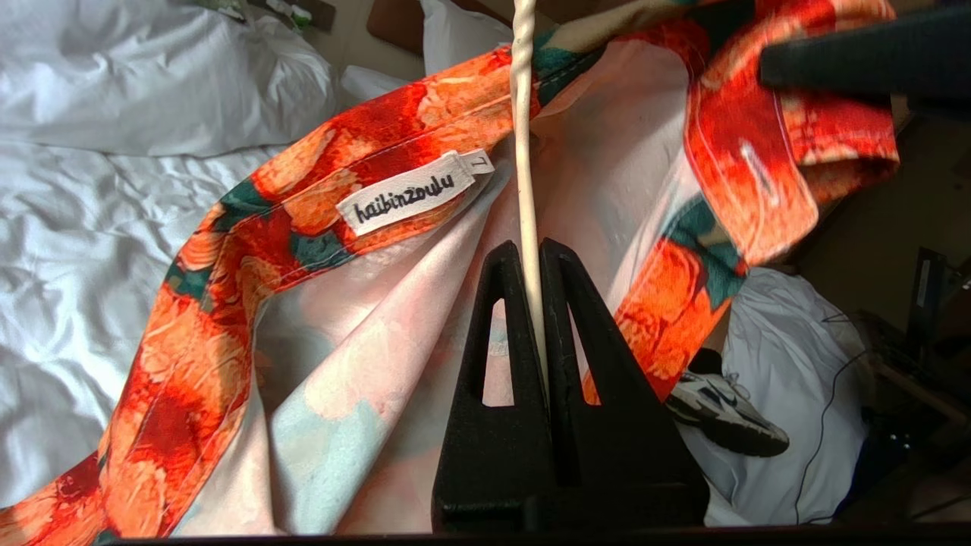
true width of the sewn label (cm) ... 1.5
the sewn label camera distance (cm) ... 16.7
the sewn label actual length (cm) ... 5.5
